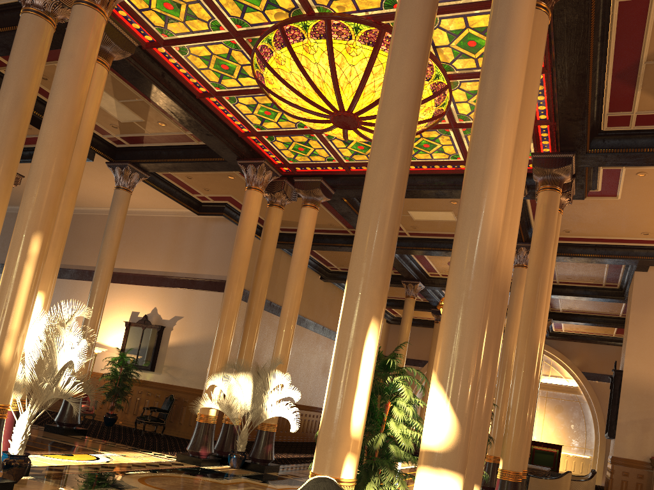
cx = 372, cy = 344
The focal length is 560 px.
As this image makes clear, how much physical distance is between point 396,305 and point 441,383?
1913cm

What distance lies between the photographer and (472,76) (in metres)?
7.58

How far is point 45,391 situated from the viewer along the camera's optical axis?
615 cm

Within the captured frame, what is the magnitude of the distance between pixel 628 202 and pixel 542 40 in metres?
6.55

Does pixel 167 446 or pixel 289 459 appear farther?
pixel 289 459

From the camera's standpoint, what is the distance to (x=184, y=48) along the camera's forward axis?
806cm

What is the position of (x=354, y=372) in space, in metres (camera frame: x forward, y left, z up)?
(4.22, 0.12, -0.22)

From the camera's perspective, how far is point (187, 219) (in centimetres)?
1595

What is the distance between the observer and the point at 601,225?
12.0 meters

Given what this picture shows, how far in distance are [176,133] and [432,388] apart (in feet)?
30.2

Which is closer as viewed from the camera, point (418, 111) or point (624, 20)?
point (418, 111)

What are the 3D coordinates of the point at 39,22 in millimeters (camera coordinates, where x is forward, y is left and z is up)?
(6444, 3899, 3731)

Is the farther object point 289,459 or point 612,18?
point 289,459

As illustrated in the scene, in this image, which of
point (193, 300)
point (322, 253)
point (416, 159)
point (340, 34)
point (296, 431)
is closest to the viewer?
point (340, 34)

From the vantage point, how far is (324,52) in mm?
7130

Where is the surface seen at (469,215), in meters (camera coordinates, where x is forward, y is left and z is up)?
(4.11, -0.72, 0.95)

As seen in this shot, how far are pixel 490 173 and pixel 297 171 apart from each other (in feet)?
27.4

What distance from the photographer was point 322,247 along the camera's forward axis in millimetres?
16023

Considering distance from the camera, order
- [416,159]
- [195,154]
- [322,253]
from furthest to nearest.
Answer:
[322,253]
[195,154]
[416,159]

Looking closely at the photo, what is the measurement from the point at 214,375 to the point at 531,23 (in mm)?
7942

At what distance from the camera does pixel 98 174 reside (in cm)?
1424

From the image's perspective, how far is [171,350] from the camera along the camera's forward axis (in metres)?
15.3

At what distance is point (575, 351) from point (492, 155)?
22.0m
